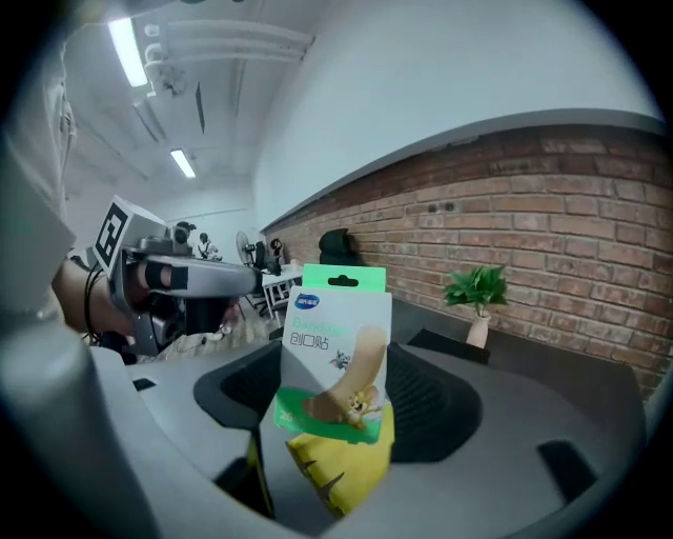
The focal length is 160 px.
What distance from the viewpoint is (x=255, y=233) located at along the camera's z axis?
410.2 centimetres

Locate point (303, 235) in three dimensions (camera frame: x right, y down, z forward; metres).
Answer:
(-0.380, -0.351, 1.758)

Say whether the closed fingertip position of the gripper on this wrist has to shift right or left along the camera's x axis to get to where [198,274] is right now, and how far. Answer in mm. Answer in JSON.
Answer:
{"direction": "left", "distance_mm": 106}

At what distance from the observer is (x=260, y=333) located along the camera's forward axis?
76.99 inches

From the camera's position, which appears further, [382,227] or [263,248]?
[263,248]

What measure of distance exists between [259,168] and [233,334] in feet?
9.997

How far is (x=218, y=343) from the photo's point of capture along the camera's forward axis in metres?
1.738

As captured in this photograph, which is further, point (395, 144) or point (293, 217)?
point (293, 217)

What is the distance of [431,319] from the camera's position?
1.926ft

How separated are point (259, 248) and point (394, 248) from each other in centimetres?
381.1

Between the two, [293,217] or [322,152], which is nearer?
[322,152]

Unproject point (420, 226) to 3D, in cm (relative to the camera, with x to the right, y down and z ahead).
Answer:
(36.3, -17.1, 63.3)

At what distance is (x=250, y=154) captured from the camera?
9.369 feet

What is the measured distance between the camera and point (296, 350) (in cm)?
8.7

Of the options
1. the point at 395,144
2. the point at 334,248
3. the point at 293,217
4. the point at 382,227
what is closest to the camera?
the point at 395,144

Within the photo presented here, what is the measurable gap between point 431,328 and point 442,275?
0.737 feet

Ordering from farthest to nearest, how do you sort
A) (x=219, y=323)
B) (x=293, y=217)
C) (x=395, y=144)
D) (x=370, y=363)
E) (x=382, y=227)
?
(x=293, y=217)
(x=382, y=227)
(x=395, y=144)
(x=219, y=323)
(x=370, y=363)

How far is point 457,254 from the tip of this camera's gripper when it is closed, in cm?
63.5

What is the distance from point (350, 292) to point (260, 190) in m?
3.502

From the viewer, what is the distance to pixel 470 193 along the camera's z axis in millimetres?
428

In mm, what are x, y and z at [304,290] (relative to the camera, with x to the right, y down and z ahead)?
(-21, 15, 98)

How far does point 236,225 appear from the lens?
3.855 meters

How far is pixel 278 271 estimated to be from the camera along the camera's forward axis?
173.0 centimetres

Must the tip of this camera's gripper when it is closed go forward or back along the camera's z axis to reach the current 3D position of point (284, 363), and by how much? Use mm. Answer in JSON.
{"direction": "back", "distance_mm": 22}

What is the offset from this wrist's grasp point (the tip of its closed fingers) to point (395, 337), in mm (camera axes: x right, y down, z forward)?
(221, 205, 420)

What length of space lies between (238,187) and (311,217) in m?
3.709

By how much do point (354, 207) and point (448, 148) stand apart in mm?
607
